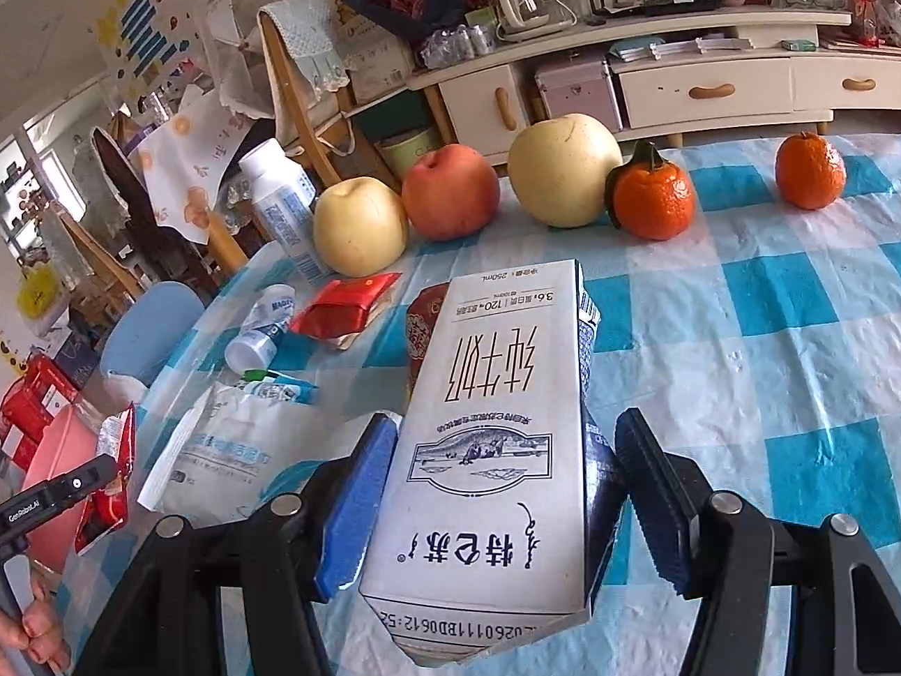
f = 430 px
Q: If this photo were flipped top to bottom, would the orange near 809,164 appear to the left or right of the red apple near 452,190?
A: right
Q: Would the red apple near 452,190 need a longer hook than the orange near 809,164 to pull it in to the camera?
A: yes
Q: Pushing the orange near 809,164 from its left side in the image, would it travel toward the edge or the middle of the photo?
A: the edge
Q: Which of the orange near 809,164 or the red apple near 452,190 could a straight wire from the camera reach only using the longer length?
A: the red apple
